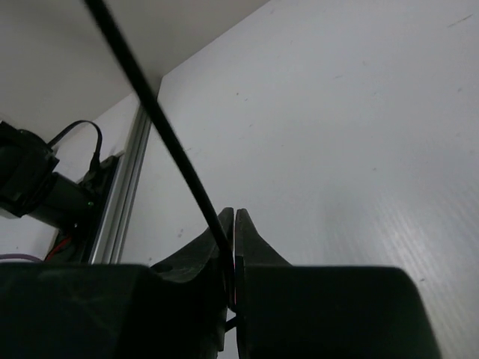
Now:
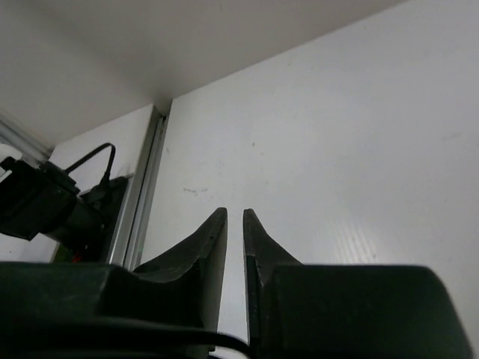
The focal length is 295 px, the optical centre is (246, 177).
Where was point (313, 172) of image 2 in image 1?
[302, 101]
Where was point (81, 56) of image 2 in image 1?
[65, 44]
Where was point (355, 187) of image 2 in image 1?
[350, 103]
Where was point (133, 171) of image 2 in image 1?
[123, 149]
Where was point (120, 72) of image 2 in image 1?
[106, 55]
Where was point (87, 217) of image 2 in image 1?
[75, 193]
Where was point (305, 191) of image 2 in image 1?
[294, 122]
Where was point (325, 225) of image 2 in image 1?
[317, 150]
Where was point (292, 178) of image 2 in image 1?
[280, 113]
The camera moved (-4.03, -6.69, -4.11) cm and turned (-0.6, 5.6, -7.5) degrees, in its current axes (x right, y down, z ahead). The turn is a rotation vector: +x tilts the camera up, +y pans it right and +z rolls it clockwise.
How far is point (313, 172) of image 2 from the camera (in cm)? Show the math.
In image 1: (302, 101)
Lens distortion: small
Without the rotation = (302, 101) rotated by (0.6, -5.6, 7.5) degrees = (282, 105)
Shift in y = 105 - 172 = -67 px
Pixels from centre = 105 - 177 = -72 px
Depth = (focal length * move down - pixels from centre * move ahead) / shift = (295 * (-6.69) - (-72) * (-4.11)) / (-67) = (-1973.55 - 295.92) / (-67) = -2269.47 / (-67) = 33.9 cm
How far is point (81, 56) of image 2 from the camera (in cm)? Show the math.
In image 1: (65, 44)
Lens distortion: small
Without the rotation = (65, 44) rotated by (0.6, -5.6, 7.5) degrees = (43, 5)
Shift in y = 5 - 56 = -51 px
Pixels from centre = 5 - 177 = -172 px
Depth = (focal length * move down - pixels from centre * move ahead) / shift = (295 * (-6.69) - (-172) * (-4.11)) / (-51) = (-1973.55 - 706.92) / (-51) = -2680.47 / (-51) = 52.6 cm
